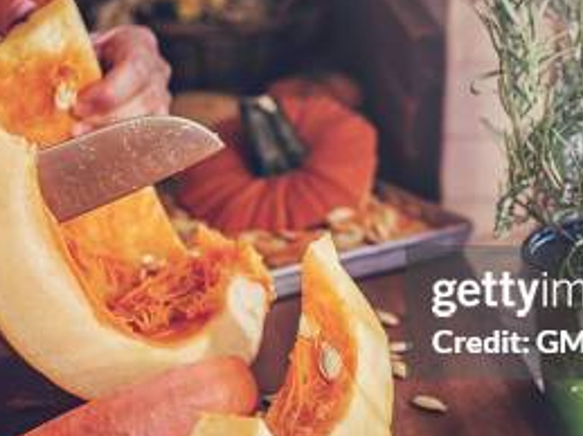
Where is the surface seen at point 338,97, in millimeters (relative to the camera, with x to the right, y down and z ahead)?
(69, -176, 2155)

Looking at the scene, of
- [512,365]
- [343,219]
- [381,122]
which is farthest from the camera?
[381,122]

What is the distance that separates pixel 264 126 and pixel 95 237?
1.78 feet

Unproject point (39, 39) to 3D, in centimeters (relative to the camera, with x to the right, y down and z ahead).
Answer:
(-21, -15, 121)

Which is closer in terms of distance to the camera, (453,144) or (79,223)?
(79,223)

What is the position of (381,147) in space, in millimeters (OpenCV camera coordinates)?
(124, -98, 2036)

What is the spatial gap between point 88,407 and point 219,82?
1.27 metres

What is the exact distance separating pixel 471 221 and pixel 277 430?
28.3 inches

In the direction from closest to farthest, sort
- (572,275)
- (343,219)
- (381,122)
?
(572,275) < (343,219) < (381,122)

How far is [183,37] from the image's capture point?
218cm

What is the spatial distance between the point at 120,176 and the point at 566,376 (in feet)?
1.22

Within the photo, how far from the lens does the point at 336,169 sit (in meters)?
1.72

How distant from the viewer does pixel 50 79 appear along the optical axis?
1.25 m

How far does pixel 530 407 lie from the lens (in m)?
1.26

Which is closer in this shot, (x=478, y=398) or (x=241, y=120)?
(x=478, y=398)

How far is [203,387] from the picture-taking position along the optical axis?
40.6 inches

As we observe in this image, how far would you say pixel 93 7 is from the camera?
2.46 m

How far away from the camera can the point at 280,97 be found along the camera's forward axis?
1.97 metres

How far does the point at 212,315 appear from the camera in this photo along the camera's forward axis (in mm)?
1149

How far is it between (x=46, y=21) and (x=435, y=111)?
684 mm

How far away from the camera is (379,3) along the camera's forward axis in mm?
2061

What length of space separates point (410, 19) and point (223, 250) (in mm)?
741

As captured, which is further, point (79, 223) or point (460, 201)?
point (460, 201)
